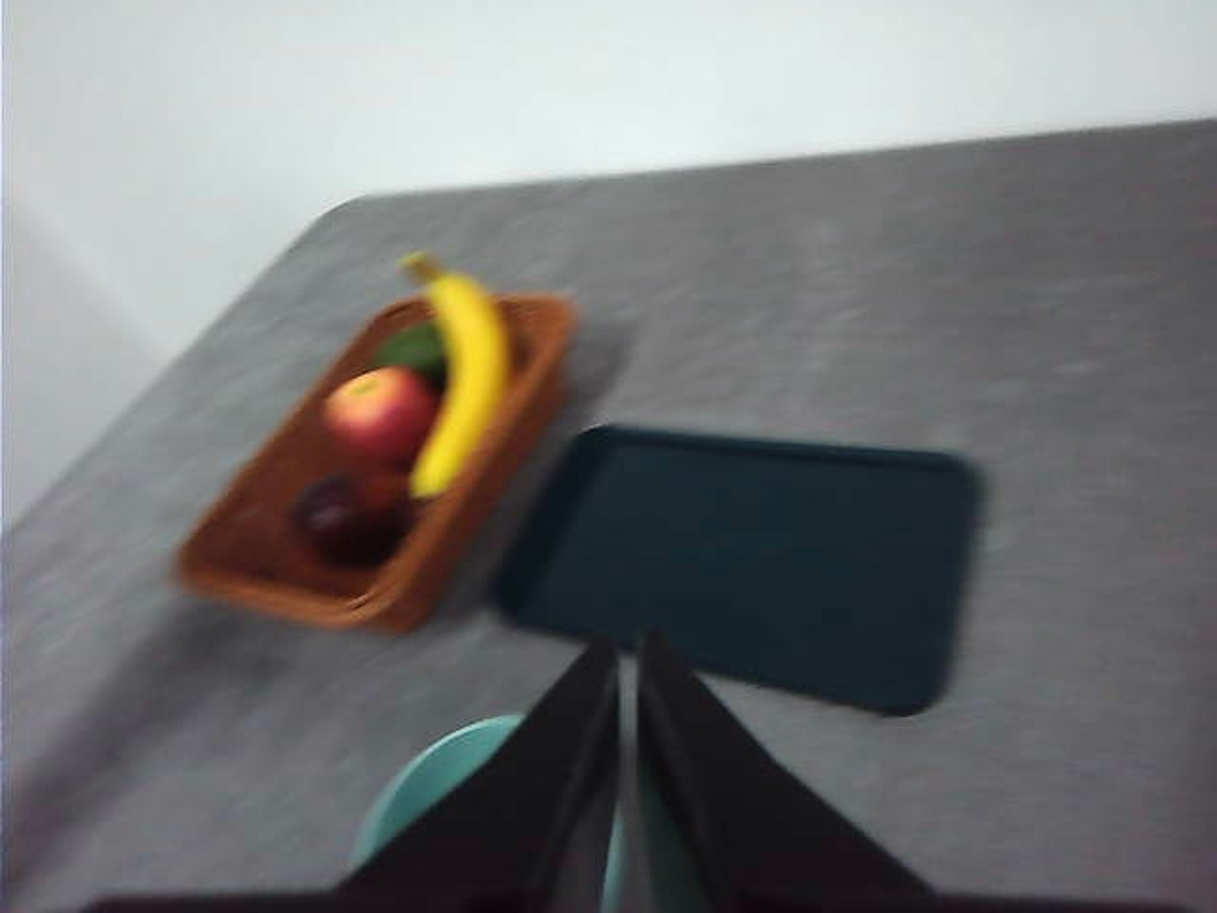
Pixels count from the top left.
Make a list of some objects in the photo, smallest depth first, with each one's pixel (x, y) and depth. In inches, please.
1. teal bowl: [434, 773]; 15.7 in
2. black tray: [826, 571]; 18.3 in
3. dark purple fruit: [348, 520]; 21.6 in
4. brown basket: [244, 550]; 23.3 in
5. red apple: [385, 413]; 23.4 in
6. yellow banana: [472, 330]; 24.3 in
7. green avocado: [419, 349]; 25.3 in

